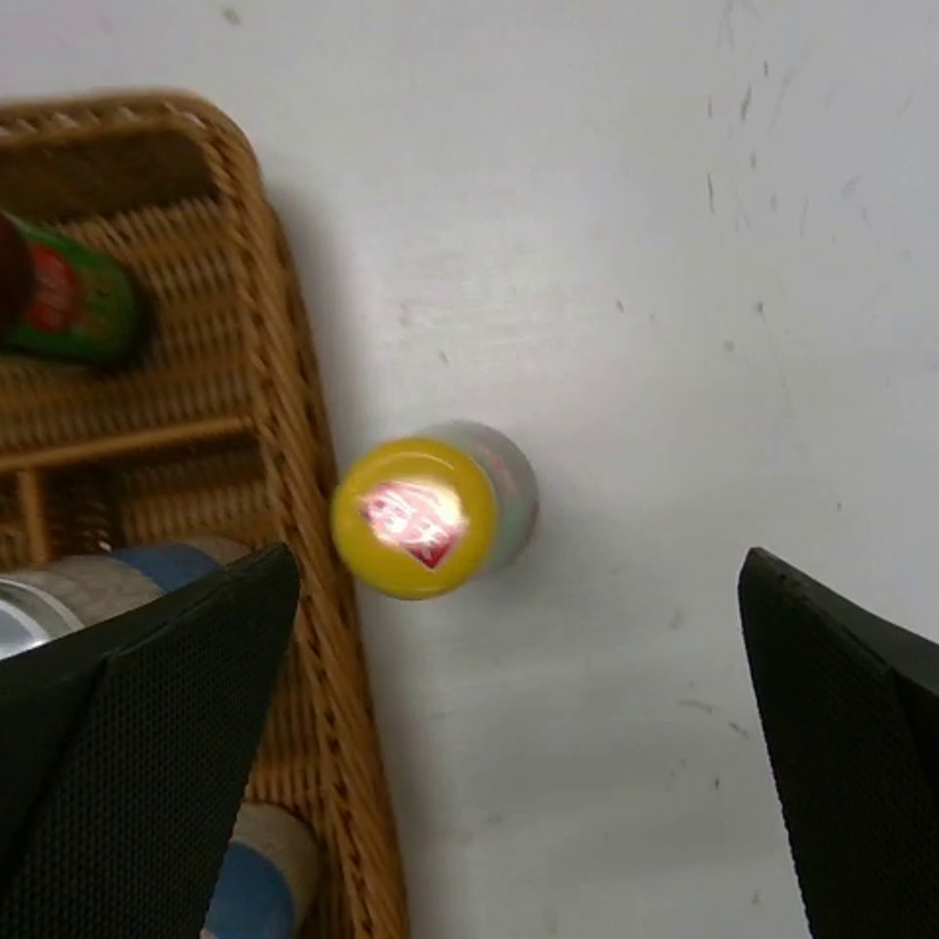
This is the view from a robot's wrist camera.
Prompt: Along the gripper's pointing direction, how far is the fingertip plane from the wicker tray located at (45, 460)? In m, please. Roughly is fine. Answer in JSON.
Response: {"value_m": 0.10}

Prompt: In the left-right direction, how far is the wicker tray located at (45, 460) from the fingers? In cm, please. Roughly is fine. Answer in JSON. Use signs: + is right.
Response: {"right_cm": -18}

